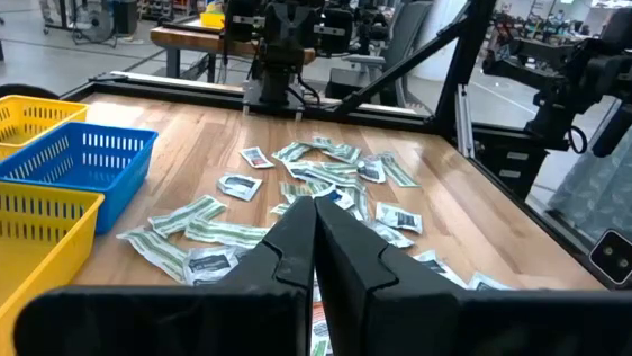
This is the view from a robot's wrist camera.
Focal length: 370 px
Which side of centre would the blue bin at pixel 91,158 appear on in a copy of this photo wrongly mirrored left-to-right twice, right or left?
Left

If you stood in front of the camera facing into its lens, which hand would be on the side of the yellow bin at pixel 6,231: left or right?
Right

